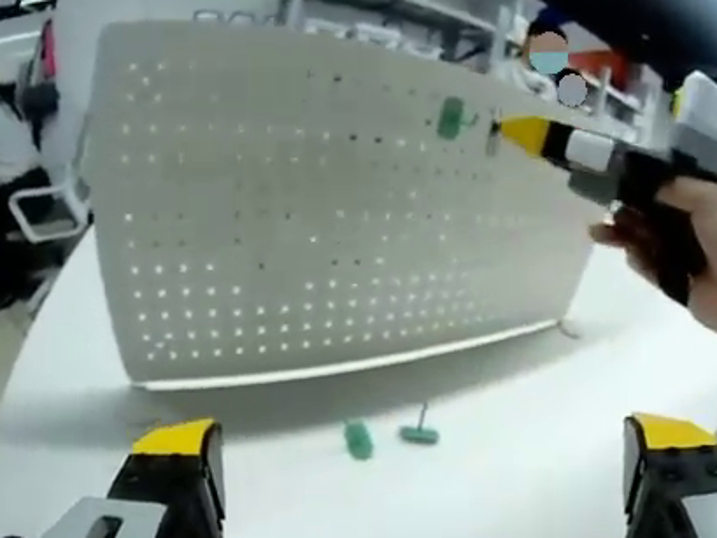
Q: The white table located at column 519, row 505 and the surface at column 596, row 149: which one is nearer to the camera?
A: The surface at column 596, row 149
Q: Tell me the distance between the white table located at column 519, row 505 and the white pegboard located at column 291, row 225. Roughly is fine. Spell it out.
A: Three hundred fifty-eight millimetres
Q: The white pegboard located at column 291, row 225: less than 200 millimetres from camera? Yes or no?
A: No
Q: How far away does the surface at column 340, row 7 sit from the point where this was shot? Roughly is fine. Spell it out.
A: Two thousand two hundred fourteen millimetres
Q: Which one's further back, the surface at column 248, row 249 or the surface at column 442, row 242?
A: The surface at column 442, row 242
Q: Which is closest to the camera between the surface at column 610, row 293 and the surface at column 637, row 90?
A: The surface at column 610, row 293
